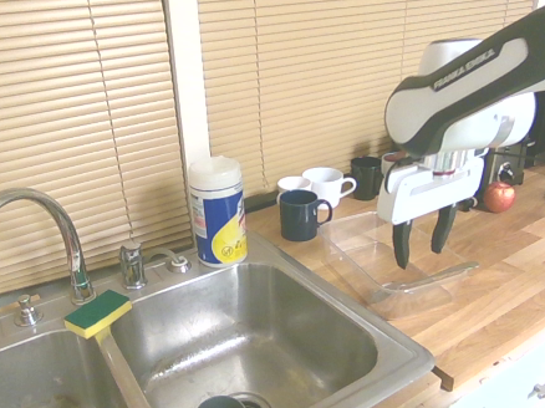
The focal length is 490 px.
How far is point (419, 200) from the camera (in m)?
0.733
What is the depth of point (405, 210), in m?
0.723
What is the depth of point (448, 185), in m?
0.756
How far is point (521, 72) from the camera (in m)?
0.450
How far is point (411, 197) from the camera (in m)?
0.720
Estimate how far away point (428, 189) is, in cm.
73.8
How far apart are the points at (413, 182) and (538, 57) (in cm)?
29.4
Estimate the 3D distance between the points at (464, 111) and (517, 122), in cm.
11.9
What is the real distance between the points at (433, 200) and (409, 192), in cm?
5.8
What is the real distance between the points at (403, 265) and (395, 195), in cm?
14.4
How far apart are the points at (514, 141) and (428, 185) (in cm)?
14.8
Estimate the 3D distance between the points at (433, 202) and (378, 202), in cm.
9.2
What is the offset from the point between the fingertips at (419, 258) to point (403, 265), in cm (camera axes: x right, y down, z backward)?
-3.8, 0.8, 3.0
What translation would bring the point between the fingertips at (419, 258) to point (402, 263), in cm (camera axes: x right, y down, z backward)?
-3.9, 0.4, 3.0
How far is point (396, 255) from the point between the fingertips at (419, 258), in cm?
5.3
